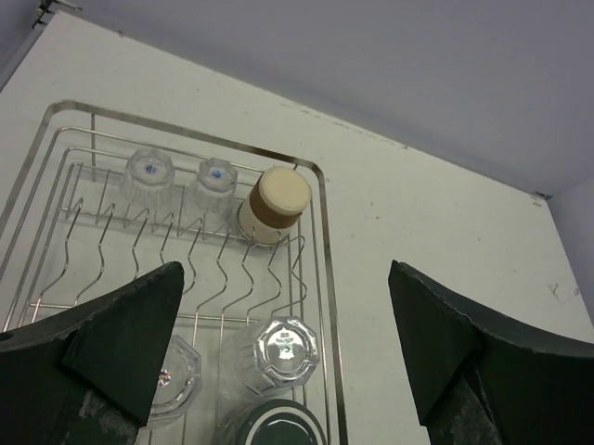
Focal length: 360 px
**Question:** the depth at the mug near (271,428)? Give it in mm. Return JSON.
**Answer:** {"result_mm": 300}

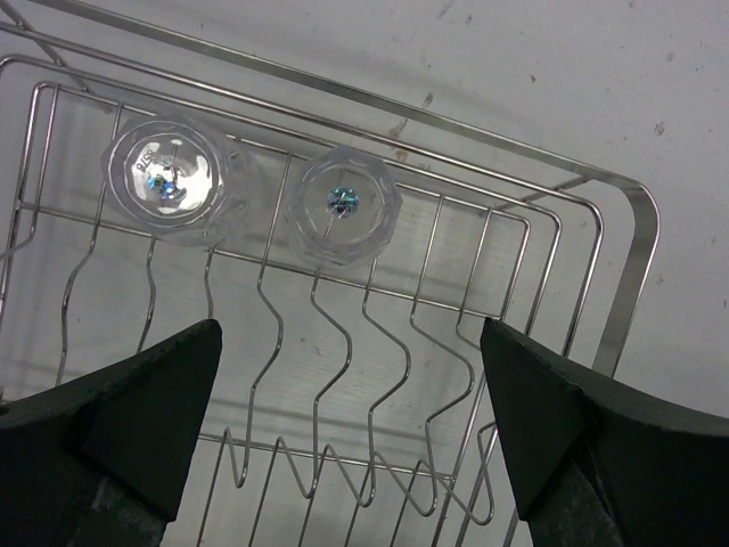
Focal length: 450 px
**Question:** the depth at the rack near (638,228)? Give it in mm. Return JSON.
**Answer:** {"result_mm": 193}

